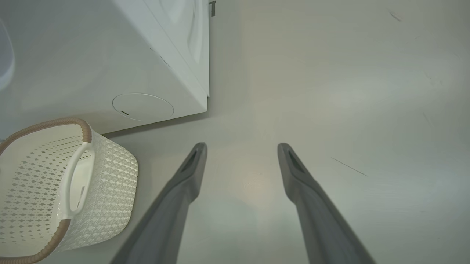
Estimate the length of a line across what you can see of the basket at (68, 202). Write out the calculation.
True size ≈ 22.3 cm
Endpoints: (68, 118), (68, 249)
Size in the image = 249 - 118 = 131 px
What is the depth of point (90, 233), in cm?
29.2
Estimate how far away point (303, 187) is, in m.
0.081
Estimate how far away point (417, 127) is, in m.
0.299
